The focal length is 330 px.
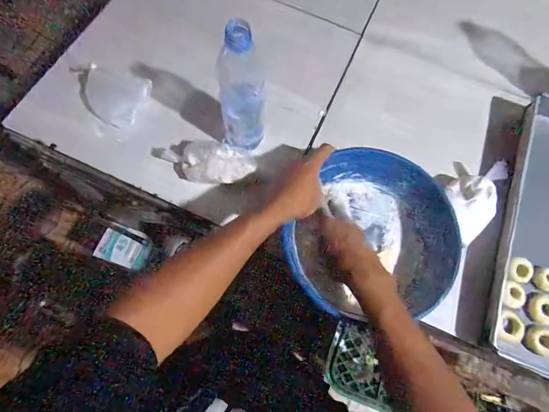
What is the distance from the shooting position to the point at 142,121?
0.615 metres

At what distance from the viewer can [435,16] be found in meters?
0.737

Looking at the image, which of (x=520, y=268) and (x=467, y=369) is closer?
(x=520, y=268)

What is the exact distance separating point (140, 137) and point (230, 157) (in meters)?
0.202

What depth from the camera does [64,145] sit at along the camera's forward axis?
0.599 metres

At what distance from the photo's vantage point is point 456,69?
746mm

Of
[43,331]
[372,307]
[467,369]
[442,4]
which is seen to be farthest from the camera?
[442,4]

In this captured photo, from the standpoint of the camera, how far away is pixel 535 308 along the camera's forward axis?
51.5 cm

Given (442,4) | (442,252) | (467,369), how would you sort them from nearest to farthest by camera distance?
(442,252) → (467,369) → (442,4)

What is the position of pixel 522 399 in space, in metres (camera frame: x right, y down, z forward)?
(0.490, 0.382, 0.635)

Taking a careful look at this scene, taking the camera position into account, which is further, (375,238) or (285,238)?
(375,238)

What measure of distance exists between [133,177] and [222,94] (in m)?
0.230

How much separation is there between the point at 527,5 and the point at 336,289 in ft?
2.360

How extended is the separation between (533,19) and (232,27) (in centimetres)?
67.4

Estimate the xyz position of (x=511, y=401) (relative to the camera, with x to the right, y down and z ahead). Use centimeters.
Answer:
(47.3, 39.0, 64.3)

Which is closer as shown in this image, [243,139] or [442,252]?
[442,252]

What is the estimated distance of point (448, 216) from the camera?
0.502m

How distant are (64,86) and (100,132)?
0.090 metres

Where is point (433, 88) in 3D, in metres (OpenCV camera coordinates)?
(0.374, -0.276, 0.765)

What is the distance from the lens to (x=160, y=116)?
633 millimetres

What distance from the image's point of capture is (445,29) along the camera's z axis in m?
0.741

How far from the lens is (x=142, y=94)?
611mm

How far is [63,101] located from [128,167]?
0.150 meters
